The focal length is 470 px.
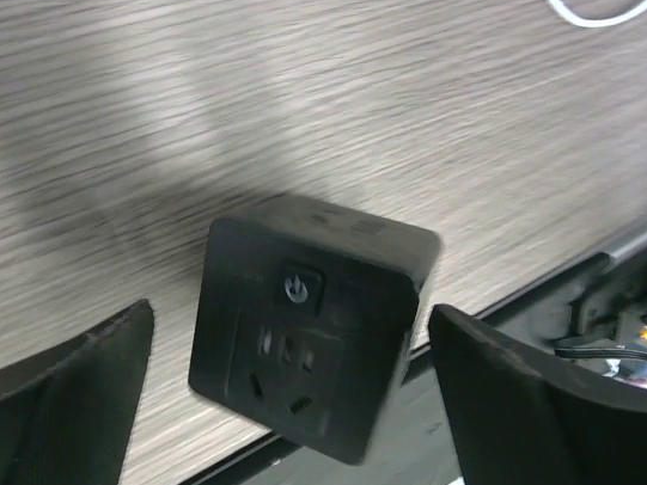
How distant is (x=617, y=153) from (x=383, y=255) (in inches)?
9.34

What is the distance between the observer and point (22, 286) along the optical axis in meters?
0.142

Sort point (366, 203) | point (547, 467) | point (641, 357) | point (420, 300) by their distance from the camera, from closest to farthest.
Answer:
point (547, 467), point (420, 300), point (366, 203), point (641, 357)

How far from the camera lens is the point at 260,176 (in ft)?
0.563

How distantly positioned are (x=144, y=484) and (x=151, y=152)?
138 mm

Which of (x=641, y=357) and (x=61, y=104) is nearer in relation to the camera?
(x=61, y=104)

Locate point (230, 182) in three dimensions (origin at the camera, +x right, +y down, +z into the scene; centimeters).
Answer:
(-3.3, -2.1, 16.7)

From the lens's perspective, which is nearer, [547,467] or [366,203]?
[547,467]

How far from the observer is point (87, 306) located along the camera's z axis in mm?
154

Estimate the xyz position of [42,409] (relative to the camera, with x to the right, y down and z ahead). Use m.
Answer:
(-0.050, 0.029, 0.079)

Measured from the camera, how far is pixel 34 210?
13.7cm

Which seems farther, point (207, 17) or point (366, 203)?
point (366, 203)

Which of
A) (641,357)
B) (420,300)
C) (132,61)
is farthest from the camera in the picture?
(641,357)

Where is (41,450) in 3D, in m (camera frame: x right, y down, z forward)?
(-0.050, 0.037, 0.079)

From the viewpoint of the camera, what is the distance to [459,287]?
0.253 meters

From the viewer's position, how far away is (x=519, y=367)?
9.3cm

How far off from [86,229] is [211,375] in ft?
0.203

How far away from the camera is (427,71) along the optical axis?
0.640 feet

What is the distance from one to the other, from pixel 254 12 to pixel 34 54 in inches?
2.62

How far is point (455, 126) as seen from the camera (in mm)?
212

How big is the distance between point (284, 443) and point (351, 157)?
14.2cm

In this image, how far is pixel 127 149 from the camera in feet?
0.478
